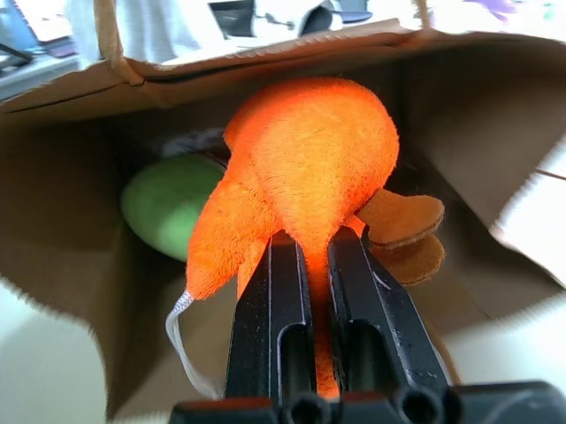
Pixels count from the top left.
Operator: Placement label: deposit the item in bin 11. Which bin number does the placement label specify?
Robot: Bin 11
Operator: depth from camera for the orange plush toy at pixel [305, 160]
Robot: ~0.094 m
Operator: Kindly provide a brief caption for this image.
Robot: Gripper lifting a soft orange item
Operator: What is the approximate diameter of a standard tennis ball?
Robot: Approximately 6.7 centimetres
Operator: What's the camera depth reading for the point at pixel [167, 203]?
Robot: ~0.191 m
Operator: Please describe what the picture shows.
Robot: A black gripper holds a soft orange item above an open brown paper or cardboard container with a rounded green object inside.
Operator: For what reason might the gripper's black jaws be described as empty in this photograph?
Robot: They are not empty; they hold something.
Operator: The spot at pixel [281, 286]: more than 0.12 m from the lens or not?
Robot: no
